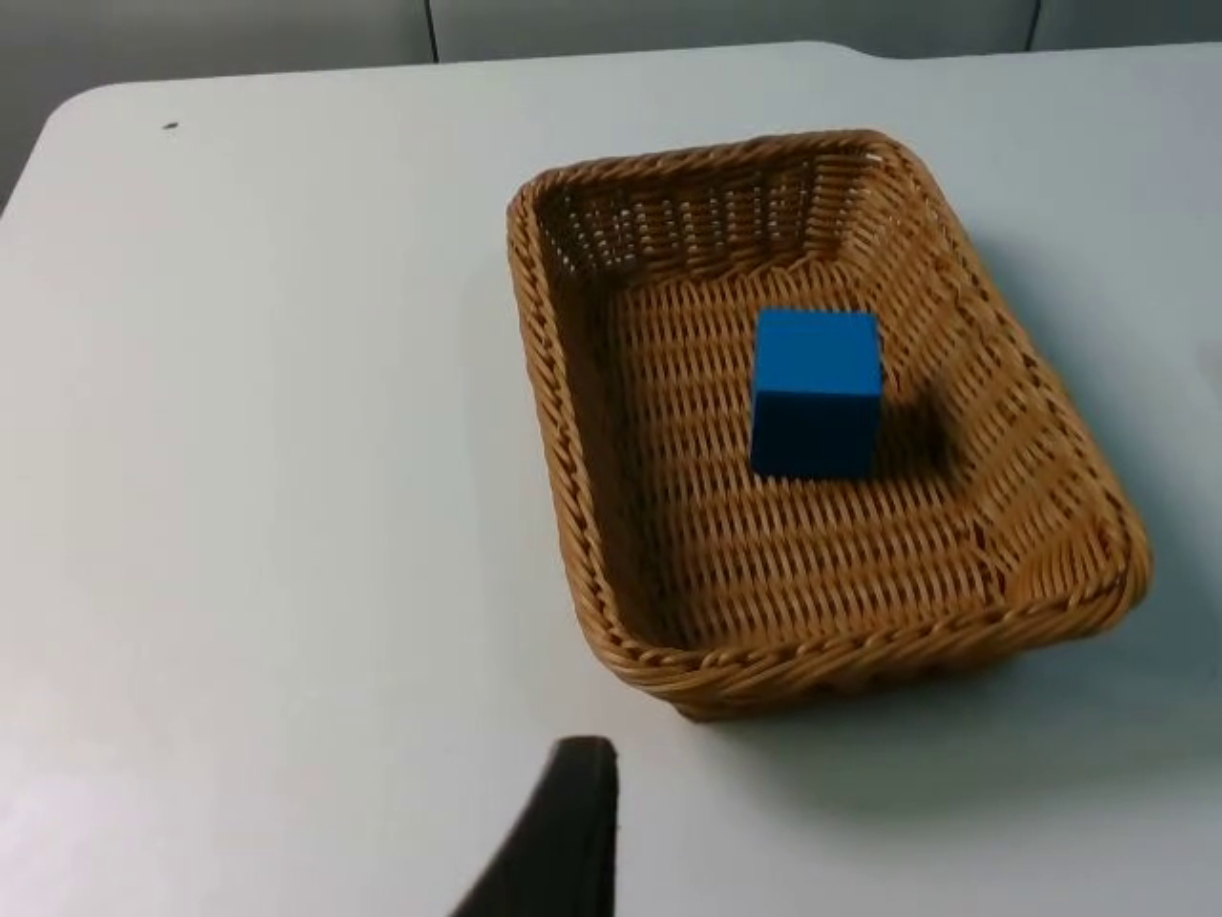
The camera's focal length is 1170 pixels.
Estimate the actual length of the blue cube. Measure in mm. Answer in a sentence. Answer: Measured along its longest side, the blue cube is about 71 millimeters.
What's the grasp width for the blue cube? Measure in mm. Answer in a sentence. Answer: The real width of the blue cube is roughly 50 millimeters.
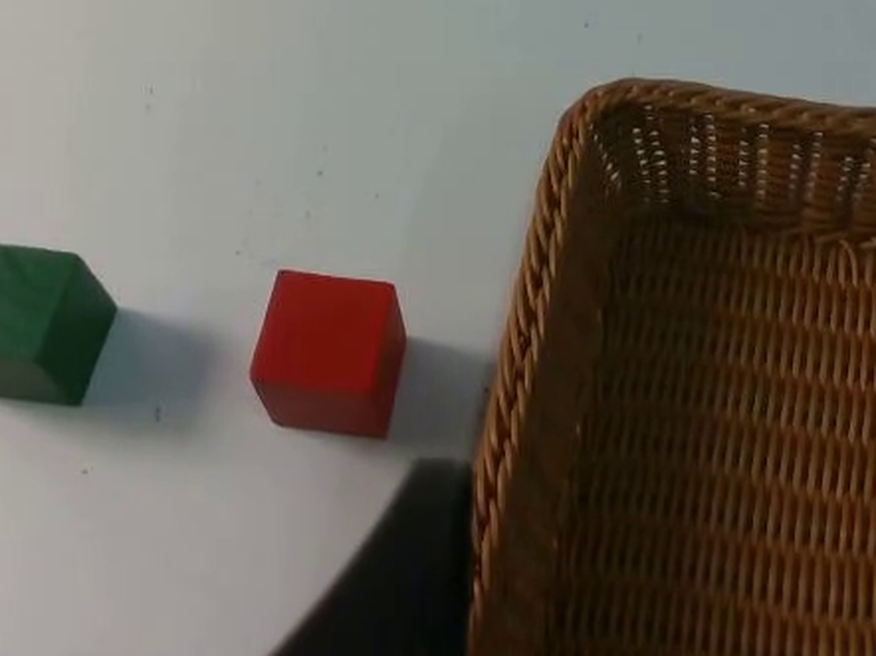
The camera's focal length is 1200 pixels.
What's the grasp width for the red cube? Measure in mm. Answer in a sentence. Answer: The real width of the red cube is roughly 62 millimeters.
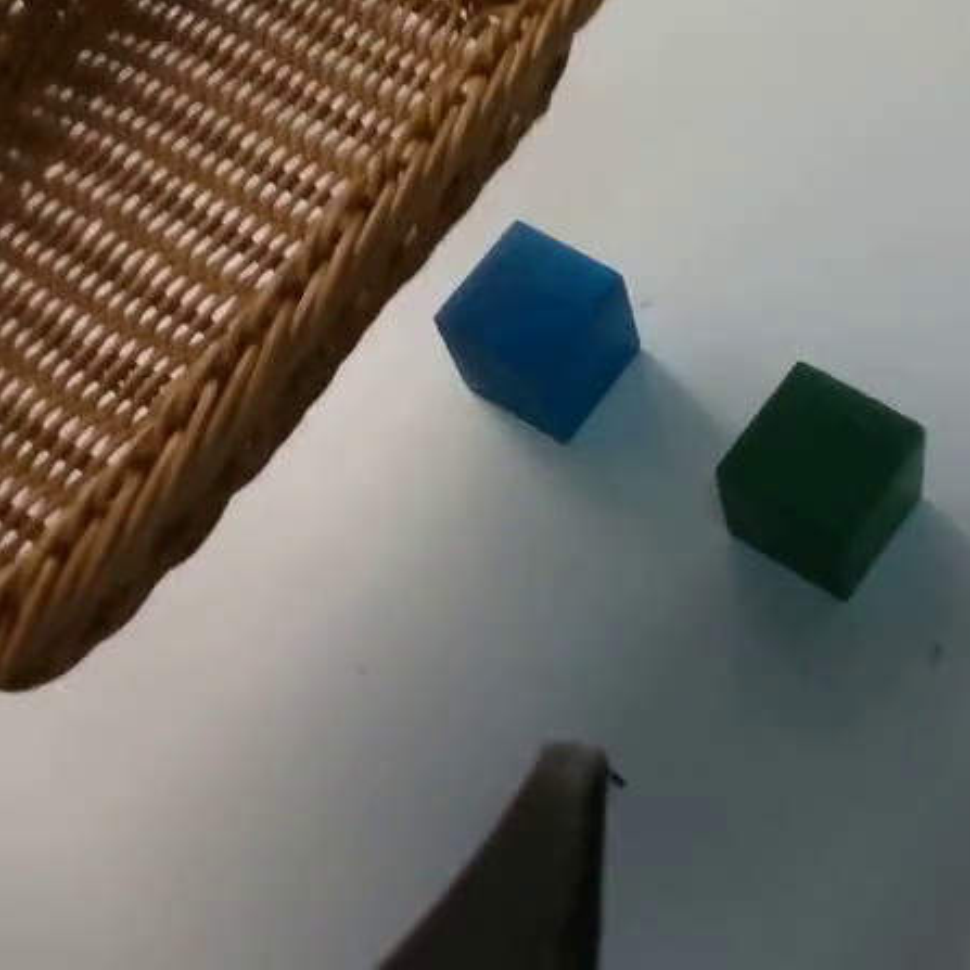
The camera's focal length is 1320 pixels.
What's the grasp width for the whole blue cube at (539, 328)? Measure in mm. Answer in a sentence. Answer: The real width of the whole blue cube at (539, 328) is roughly 65 millimeters.
